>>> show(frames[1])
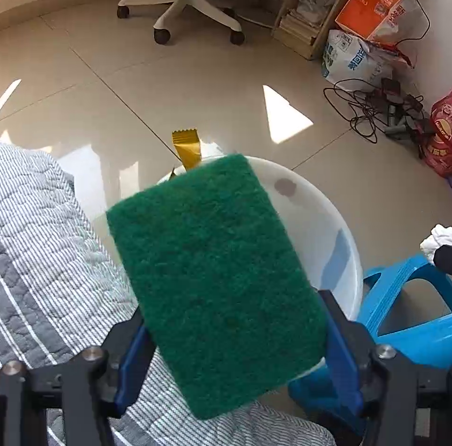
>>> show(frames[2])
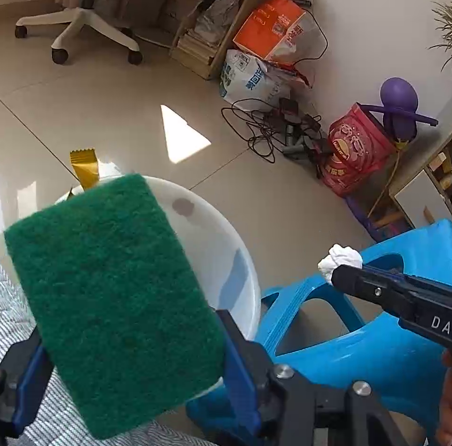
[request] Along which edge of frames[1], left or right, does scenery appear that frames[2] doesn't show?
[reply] Left.
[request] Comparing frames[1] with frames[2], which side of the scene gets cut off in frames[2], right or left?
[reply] Left.
